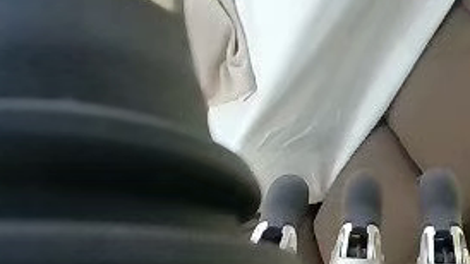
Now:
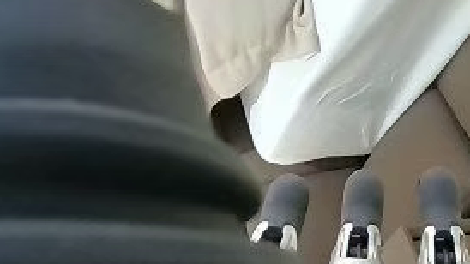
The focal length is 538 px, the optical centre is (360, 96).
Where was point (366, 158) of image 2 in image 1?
[319, 206]
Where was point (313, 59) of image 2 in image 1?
[249, 99]
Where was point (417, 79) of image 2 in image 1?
[366, 115]
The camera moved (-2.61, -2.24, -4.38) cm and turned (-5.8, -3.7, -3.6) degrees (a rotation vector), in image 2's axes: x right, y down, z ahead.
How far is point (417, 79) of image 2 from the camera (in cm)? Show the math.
Match in image 1: (366, 115)
Lens distortion: small
Without the rotation = (366, 115) rotated by (5.8, 3.7, 3.6) degrees = (401, 62)
Disparity in y = 62 - 79 = -17 px
Pixels from centre = 62 - 96 = -34 px
Depth = (focal length × move down - pixels from centre × move ahead) / disparity = (538 × (-2.24) - (-34) × (-4.38)) / (-17) = (-1205.12 - 148.92) / (-17) = -1354.04 / (-17) = 79.6 cm
